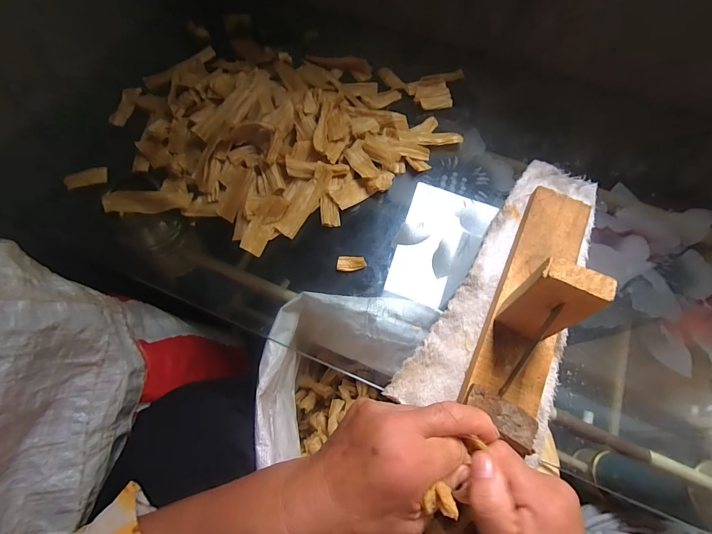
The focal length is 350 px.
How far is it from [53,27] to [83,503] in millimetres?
543

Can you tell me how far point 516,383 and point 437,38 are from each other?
46.2 cm

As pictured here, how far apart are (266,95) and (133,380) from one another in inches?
13.59

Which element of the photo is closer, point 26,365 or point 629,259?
point 26,365

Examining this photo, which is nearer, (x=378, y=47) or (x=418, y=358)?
(x=418, y=358)

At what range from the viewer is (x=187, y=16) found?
56.8cm

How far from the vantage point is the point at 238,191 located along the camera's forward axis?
38.1 cm

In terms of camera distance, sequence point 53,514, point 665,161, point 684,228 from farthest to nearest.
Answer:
point 665,161
point 684,228
point 53,514

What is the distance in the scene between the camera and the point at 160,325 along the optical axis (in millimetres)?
434

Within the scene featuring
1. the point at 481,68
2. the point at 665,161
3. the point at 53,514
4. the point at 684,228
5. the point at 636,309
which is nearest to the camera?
the point at 53,514

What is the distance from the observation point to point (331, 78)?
1.501 feet

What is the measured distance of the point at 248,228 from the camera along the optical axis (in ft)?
1.206

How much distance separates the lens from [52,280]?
286 mm

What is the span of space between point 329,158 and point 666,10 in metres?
0.420

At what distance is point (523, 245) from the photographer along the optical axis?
0.352 m

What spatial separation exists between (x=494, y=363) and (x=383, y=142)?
26.7 centimetres

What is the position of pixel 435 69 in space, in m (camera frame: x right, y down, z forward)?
(0.118, -0.294, 0.510)

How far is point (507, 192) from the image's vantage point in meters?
0.407

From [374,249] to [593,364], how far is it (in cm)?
56.1

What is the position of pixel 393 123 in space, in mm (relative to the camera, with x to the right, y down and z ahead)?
(48, -182, 435)

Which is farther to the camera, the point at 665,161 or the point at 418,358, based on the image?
the point at 665,161

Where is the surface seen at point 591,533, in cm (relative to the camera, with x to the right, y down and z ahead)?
(34.3, 38.8, 51.4)

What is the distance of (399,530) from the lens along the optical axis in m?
0.198
